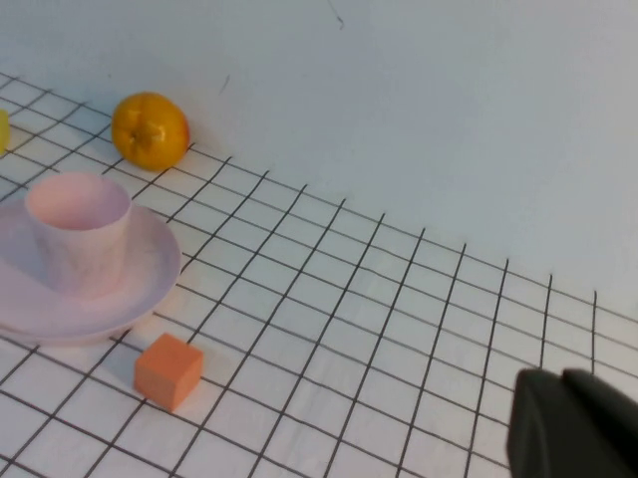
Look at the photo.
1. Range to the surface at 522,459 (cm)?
It's 10.5 centimeters away.
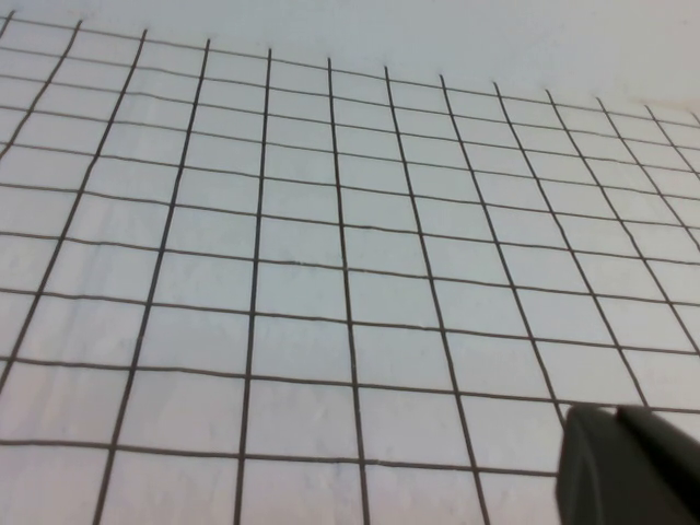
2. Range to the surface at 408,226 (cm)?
It's 40.1 centimeters away.
